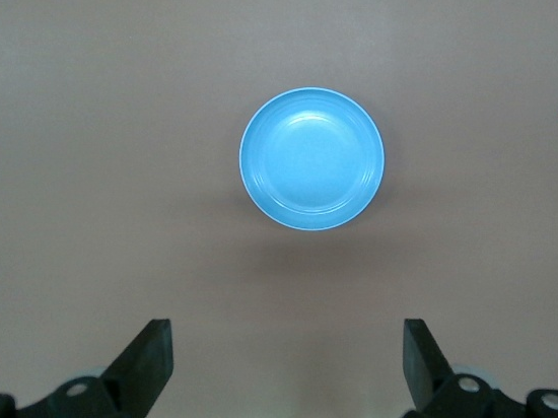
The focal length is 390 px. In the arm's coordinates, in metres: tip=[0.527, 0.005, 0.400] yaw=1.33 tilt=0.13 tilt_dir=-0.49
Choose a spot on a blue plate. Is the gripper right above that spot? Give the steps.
Blue plate: pixel (311, 156)
Where the gripper would land: (315, 163)
Gap right in the picture ≈ -0.004 m
Gap up in the picture ≈ 0.009 m
Picture right, in the arm's axes = (cos(yaw), sin(yaw)) = (cos(1.33), sin(1.33)) = (0.238, 0.971)
Picture up, in the arm's axes = (-sin(yaw), cos(yaw)) = (-0.971, 0.238)
Move = gap right × picture right + gap up × picture up = -0.004 × (0.238, 0.971) + 0.009 × (-0.971, 0.238) = (-0.010, -0.002) m
New position = tip + move = (0.527, 0.005) + (-0.010, -0.002) = (0.517, 0.003) m
Distance to move = √((-0.010)² + (-0.002)²) = 0.010 m
Lined up (within 0.02 m)? 0.010 < 0.02, so yes
